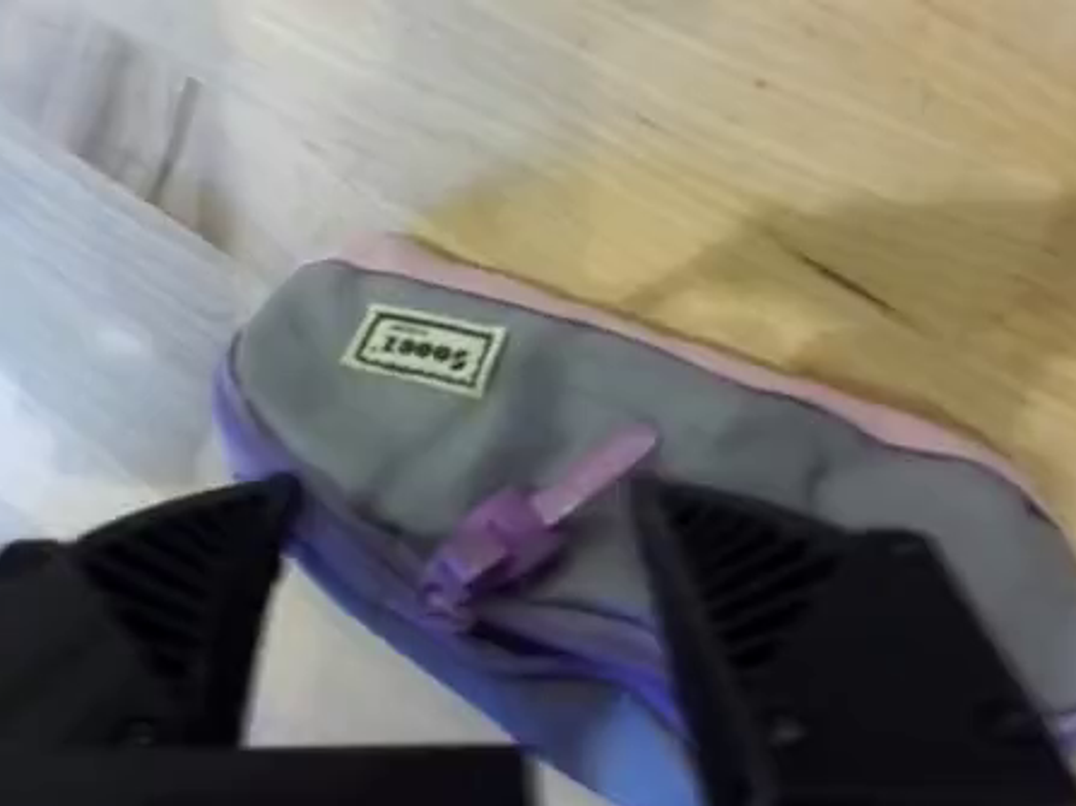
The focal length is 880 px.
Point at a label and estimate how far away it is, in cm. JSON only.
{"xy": [434, 350], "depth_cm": 22.4}
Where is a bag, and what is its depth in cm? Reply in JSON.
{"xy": [460, 400], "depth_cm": 21.6}
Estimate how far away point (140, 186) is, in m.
0.314
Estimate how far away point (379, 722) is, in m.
0.309
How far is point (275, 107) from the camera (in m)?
0.292
